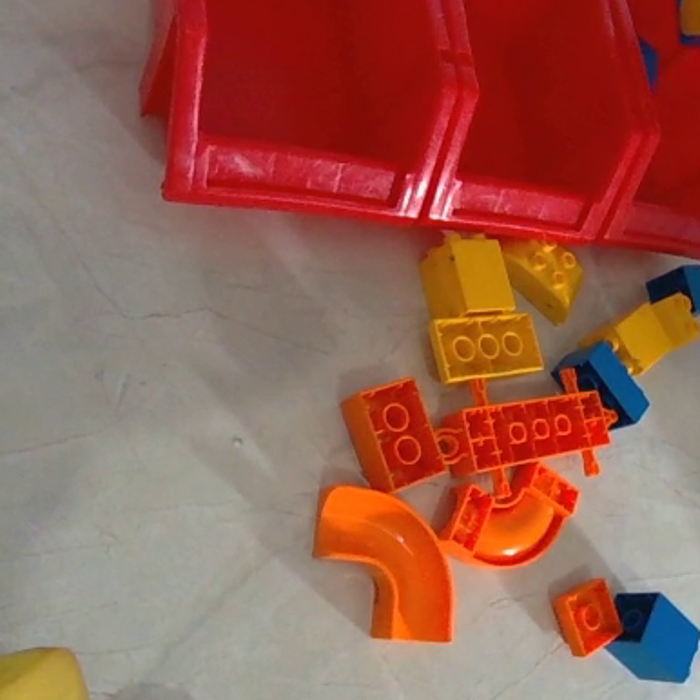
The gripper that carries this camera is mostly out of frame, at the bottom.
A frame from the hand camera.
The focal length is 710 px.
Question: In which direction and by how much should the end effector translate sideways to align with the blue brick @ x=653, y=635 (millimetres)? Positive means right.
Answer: 115

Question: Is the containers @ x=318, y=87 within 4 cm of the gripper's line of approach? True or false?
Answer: false

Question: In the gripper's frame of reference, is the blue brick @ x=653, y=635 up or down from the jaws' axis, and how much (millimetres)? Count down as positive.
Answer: 194

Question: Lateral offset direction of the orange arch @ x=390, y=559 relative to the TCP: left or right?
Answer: left

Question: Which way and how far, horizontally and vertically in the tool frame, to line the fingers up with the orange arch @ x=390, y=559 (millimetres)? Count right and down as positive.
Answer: (-19, 125)

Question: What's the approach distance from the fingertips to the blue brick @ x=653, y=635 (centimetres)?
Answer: 21.5

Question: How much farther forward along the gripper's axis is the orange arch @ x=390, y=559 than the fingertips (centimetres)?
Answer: 19.0

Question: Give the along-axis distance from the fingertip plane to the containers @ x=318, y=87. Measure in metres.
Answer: 0.336

